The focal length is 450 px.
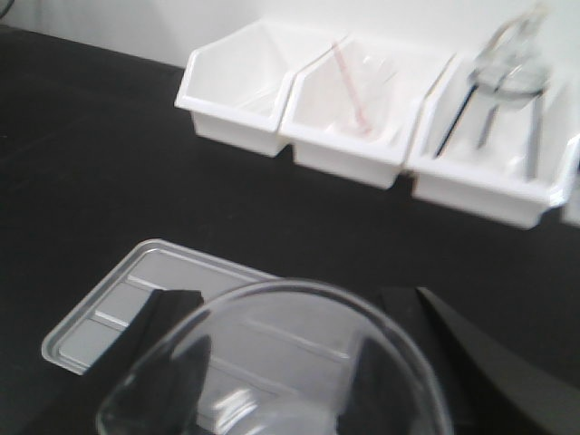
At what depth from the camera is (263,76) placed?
0.746m

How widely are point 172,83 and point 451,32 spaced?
47.3 centimetres

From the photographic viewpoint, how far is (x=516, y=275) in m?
0.441

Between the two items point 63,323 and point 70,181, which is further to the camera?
point 70,181

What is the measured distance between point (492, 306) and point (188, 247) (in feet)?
0.976

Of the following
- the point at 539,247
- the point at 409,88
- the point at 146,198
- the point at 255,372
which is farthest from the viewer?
the point at 409,88

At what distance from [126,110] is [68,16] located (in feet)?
1.293

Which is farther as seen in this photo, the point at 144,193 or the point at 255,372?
the point at 144,193

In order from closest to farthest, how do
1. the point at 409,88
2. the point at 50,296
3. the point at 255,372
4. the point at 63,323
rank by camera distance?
the point at 255,372 → the point at 63,323 → the point at 50,296 → the point at 409,88

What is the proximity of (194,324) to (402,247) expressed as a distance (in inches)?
15.72

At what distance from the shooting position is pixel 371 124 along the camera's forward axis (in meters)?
0.653

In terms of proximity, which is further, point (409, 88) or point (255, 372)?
point (409, 88)

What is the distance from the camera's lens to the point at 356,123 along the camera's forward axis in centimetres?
65.8

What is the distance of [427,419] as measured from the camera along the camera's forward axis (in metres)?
0.079

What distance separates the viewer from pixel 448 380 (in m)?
0.084

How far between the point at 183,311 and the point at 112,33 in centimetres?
95.5

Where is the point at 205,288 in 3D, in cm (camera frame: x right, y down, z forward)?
(-7.8, 7.9, 41.1)

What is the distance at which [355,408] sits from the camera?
0.313 ft

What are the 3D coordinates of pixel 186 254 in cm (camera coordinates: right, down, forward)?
(-10.4, 5.1, 44.5)

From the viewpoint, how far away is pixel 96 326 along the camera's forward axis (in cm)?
37.6

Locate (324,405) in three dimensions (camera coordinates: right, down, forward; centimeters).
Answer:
(0.8, 4.6, 10.3)

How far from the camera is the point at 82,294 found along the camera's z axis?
16.05 inches

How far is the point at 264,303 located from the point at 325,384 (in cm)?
2.4
